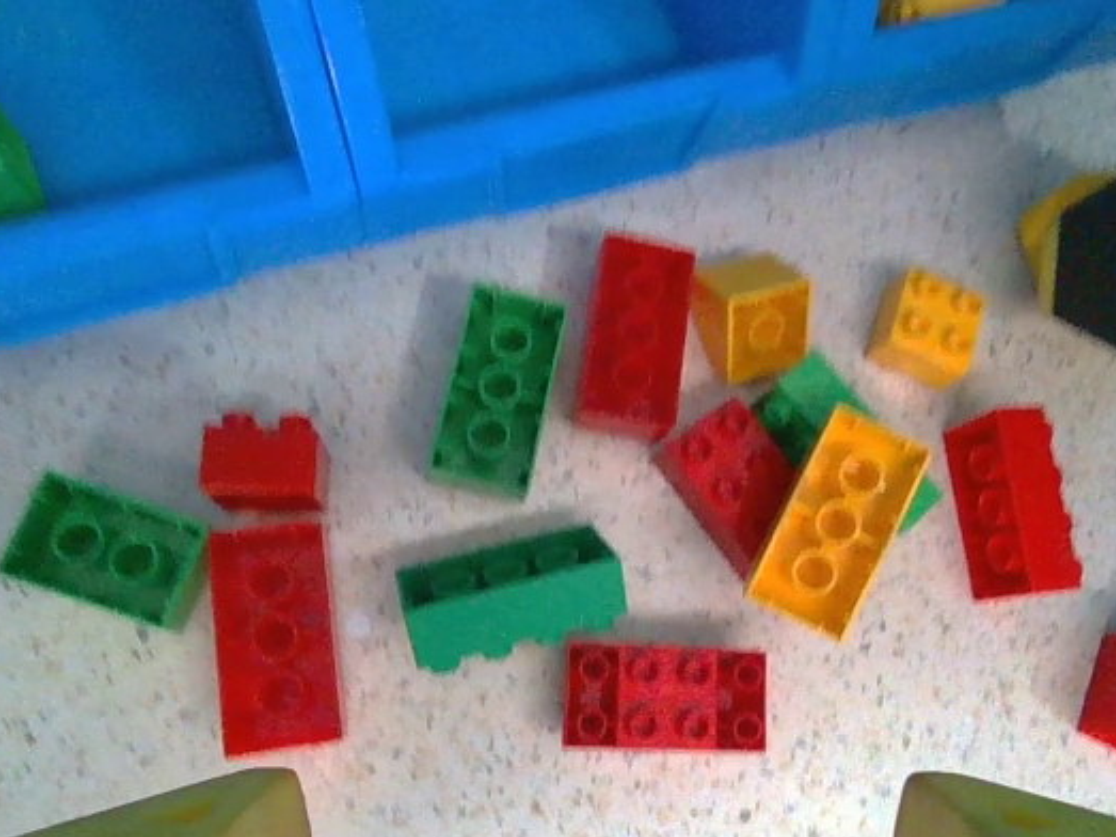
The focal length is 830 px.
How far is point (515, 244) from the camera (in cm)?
29.4
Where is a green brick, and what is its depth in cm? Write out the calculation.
Position in the image: (513, 332)
Edges: (450, 380), (546, 401)
Apparent size = sqrt((546 - 450)**2 + (401 - 380)**2) = 98 px
True size ~ 3.1 cm
Distance from the camera = focal length * true size / apparent size = 830 * 3.1 / 98 = 26.3 cm
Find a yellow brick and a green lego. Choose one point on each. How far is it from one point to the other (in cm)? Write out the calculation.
Yellow brick: at (835, 528), depth ~ 24.8 cm
Green lego: at (86, 543), depth ~ 23.5 cm
Difference in the image plane ~ 21.7 cm
Depth difference = 24.8 - 23.5 = 1.3 cm
Straight-line distance = sqrt(difference in the image plane**2 + depth difference**2) = sqrt(21.7**2 + 1.3**2) = 21.7 cm
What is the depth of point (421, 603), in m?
0.251
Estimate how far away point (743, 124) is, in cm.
27.0
